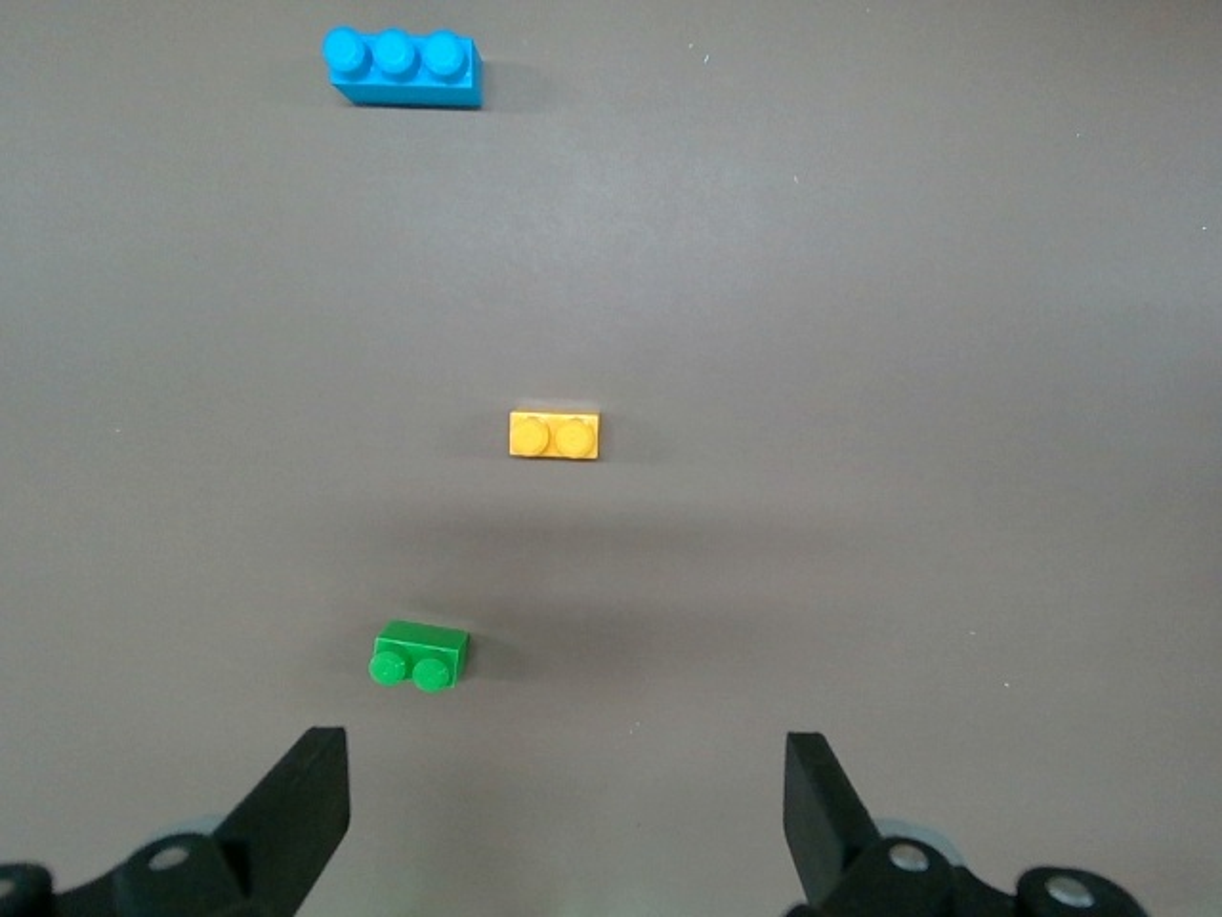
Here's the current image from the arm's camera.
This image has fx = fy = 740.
Please give distance of the blue three-stud brick located at (403, 65) from the green brick located at (422, 656). Measure in cm. No need to be exact. Just the number.
Answer: 40
Looking at this photo, what's the depth of the yellow block located at (556, 436)? Measure in cm. No need to be exact. Just the number.
Answer: 53
The green brick located at (422, 656): how long? Measure in cm. No need to be exact. Just the number.
Answer: 7
